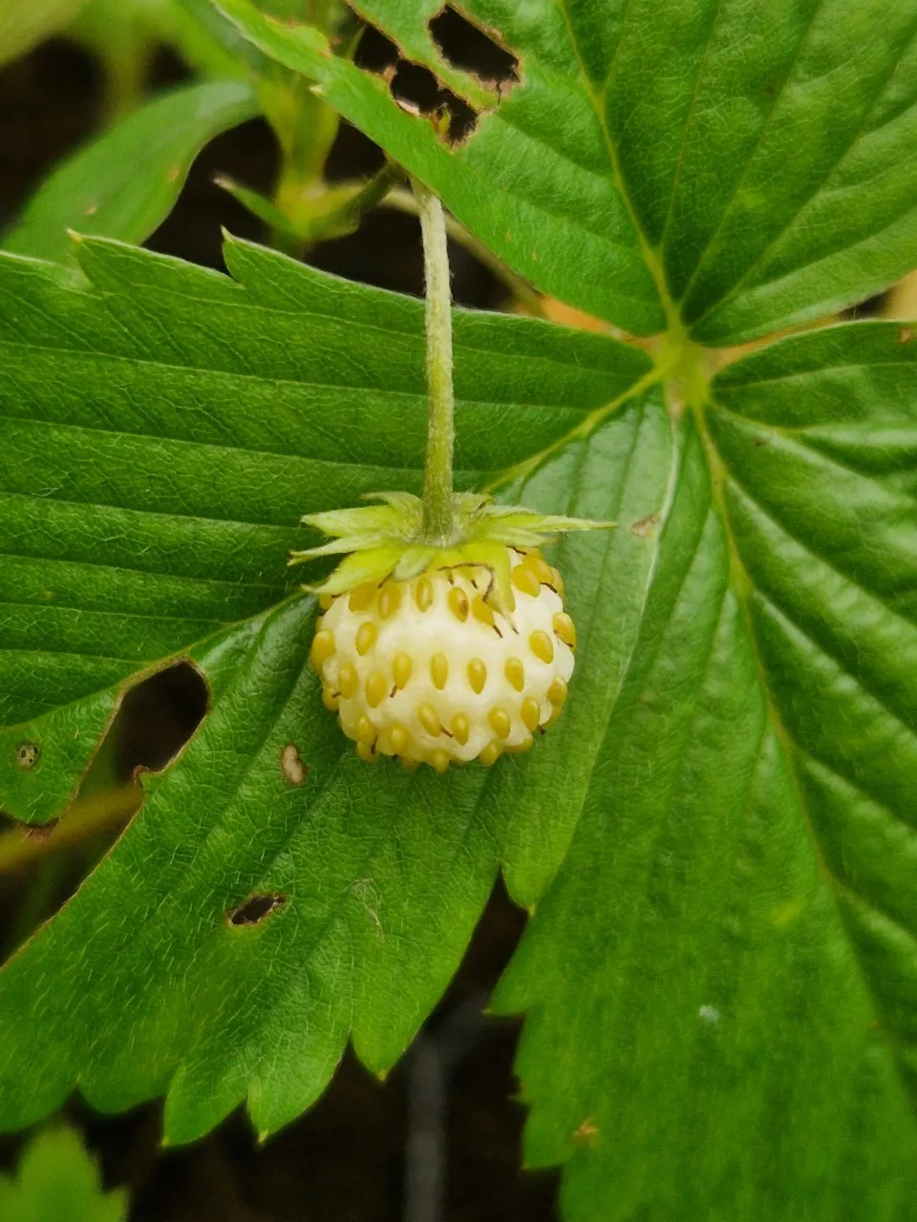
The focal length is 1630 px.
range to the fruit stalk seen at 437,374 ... 8 centimetres.
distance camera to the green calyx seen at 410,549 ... 8 centimetres.
